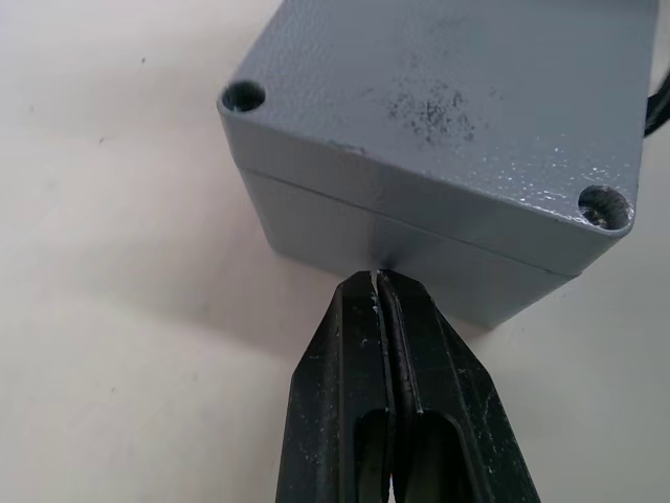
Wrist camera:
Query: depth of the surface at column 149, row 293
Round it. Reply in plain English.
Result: The distance from the camera to the surface at column 149, row 293 comes out to 11 centimetres.
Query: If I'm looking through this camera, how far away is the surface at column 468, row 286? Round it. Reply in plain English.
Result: The surface at column 468, row 286 has a depth from the camera of 9 centimetres.
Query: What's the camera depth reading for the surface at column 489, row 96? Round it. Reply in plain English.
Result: In this image, the depth of the surface at column 489, row 96 is roughly 7 centimetres.
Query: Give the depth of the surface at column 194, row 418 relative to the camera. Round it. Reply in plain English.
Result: The camera sees the surface at column 194, row 418 at a depth of 10 centimetres.
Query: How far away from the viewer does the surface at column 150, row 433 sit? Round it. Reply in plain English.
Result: The z-distance from the camera to the surface at column 150, row 433 is 10 centimetres.
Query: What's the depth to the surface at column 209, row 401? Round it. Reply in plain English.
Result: Along the camera's viewing axis, the surface at column 209, row 401 is 10 centimetres out.
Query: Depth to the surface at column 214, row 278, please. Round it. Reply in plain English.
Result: The range from the camera to the surface at column 214, row 278 is 11 centimetres.
